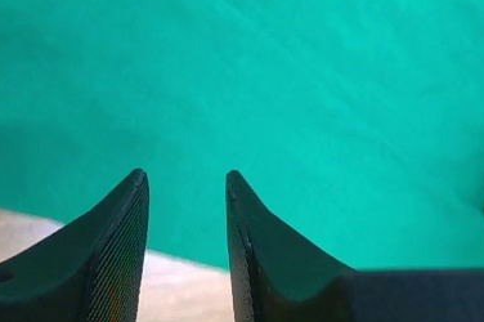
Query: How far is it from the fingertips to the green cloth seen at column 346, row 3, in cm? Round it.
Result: 17 cm
